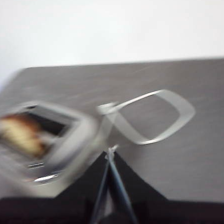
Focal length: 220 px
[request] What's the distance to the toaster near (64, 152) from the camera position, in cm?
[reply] 39.1 cm
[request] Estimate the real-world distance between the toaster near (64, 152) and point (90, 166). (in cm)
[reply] 29.8 cm
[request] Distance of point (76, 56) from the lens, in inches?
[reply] 37.2 in
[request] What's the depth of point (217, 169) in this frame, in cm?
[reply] 48.3 cm
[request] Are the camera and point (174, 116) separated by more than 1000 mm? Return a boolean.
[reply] false
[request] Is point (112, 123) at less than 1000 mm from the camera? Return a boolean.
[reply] true
